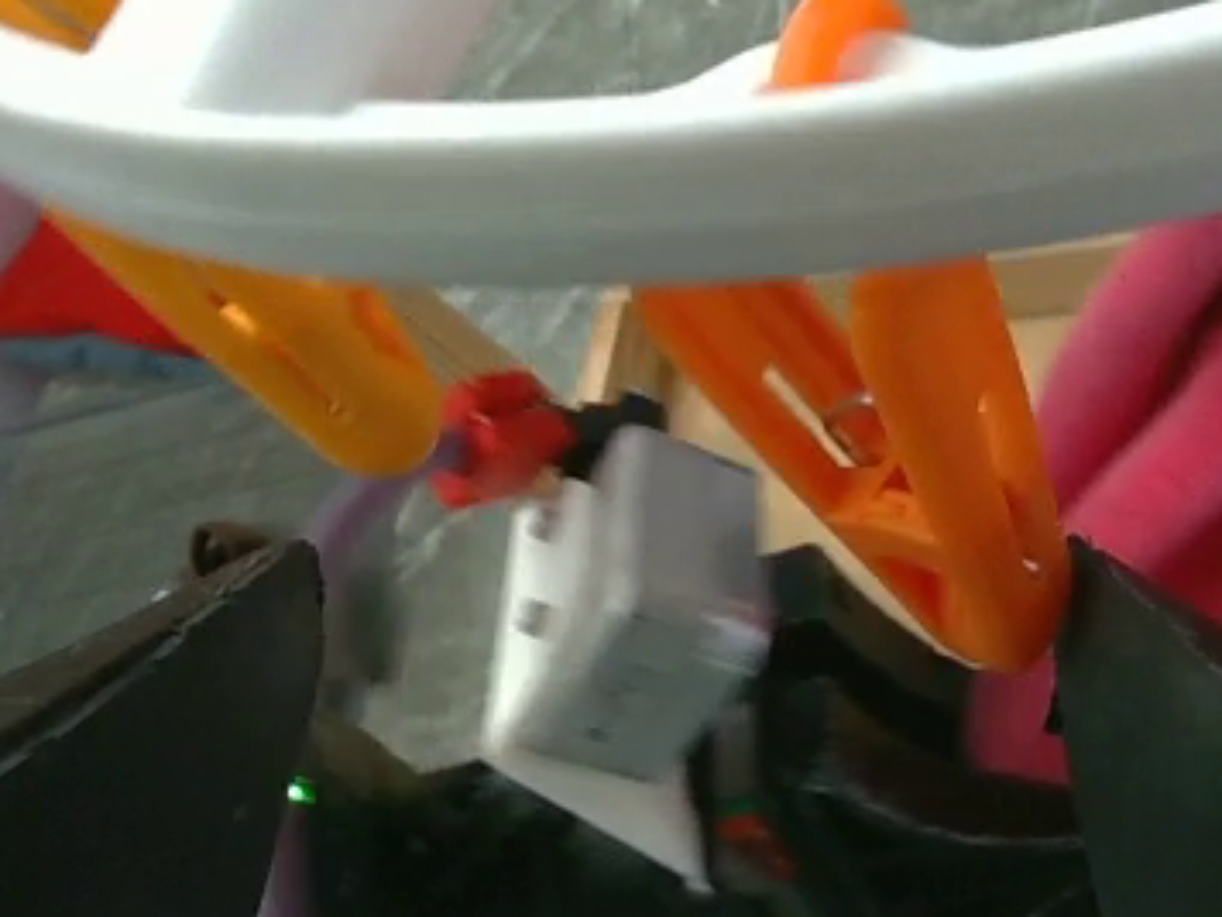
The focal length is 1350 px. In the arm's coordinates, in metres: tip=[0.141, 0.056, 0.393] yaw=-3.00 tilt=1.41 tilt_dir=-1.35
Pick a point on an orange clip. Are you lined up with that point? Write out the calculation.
Orange clip: pixel (925, 479)
Spot straight below the gripper: (678, 572)
Gap right in the image ≈ 0.034 m
Gap up in the image ≈ -0.003 m
Image right, in the arm's axes = (cos(yaw), sin(yaw)) = (cos(-3.00), sin(-3.00)) = (-0.990, -0.141)
Image up, in the arm's axes = (-sin(yaw), cos(yaw)) = (0.141, -0.990)
Move = gap right × image right + gap up × image up = 0.034 × (-0.990, -0.141) + (-0.003) × (0.141, -0.990) = (-0.034, -0.002) m
Target = tip + move = (0.141, 0.056) + (-0.034, -0.002) = (0.107, 0.054) m
Distance to move = √((-0.034)² + (-0.002)²) = 0.034 m
Lined up (within 0.02 m)? 0.034 ≥ 0.02, so no
